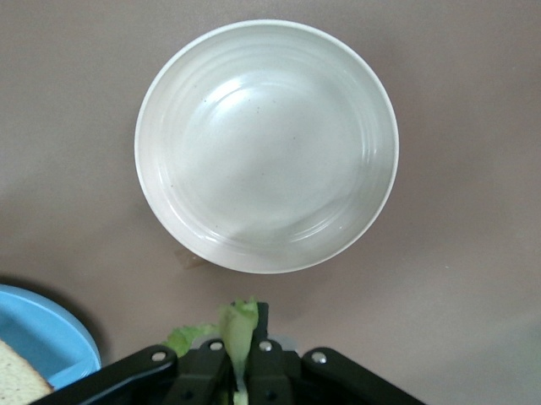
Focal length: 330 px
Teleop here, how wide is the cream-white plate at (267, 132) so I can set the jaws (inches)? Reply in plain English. The real width of the cream-white plate at (267, 132) is roughly 7.7 inches.
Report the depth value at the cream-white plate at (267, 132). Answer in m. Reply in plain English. The cream-white plate at (267, 132) has a depth from the camera of 0.257 metres.
